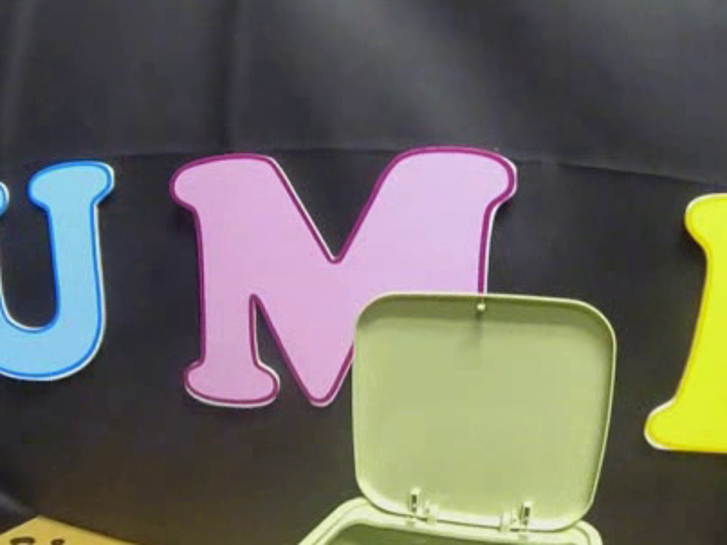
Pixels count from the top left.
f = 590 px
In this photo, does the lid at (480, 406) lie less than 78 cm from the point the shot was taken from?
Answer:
yes
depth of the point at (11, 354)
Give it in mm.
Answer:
644 mm
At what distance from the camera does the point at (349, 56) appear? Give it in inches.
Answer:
21.3 in
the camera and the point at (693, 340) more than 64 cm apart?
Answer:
no
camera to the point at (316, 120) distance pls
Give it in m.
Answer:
0.551 m
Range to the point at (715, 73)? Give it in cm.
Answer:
45.4 cm
